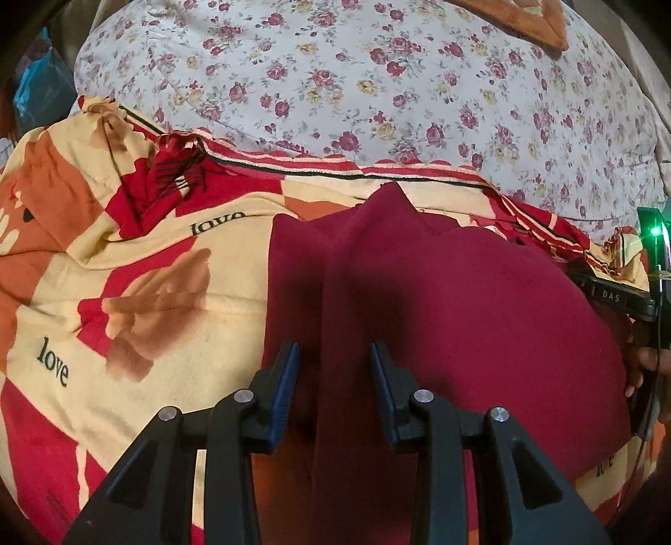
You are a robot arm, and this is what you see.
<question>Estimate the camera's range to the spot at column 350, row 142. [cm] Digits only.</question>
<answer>28.2</answer>
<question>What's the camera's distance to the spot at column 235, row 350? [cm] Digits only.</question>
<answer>14.2</answer>
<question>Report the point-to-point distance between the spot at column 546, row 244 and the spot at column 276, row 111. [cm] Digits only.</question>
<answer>42.2</answer>
